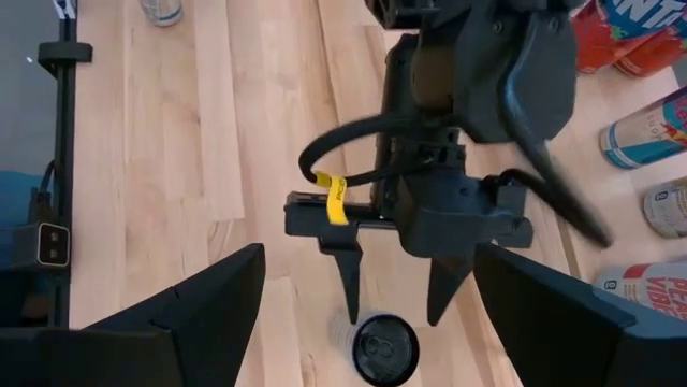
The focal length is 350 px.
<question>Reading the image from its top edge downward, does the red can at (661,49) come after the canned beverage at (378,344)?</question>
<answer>no</answer>
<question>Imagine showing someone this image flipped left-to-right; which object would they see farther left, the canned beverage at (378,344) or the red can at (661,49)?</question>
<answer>the red can</answer>
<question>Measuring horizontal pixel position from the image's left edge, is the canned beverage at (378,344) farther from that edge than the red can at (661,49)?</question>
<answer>no</answer>
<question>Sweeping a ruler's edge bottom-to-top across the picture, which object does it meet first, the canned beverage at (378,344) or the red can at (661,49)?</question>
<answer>the canned beverage</answer>
